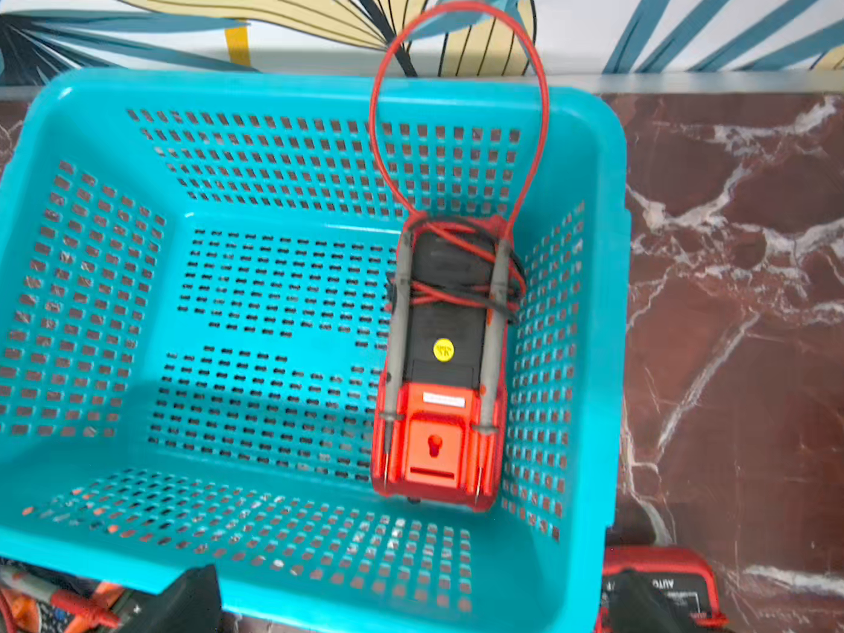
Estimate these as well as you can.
Along the approach direction, how far is the red multimeter near <436, 376> past the fingertips (mm)?
Answer:
155 millimetres
How big is the sideways gap from the hand to the red multimeter near <436, 376>, and which way (mm)?
Answer:
16 millimetres to the right
Please estimate the fingertips' distance from the basket near <88, 300>. Report lengths in mm.
Answer:
302 millimetres
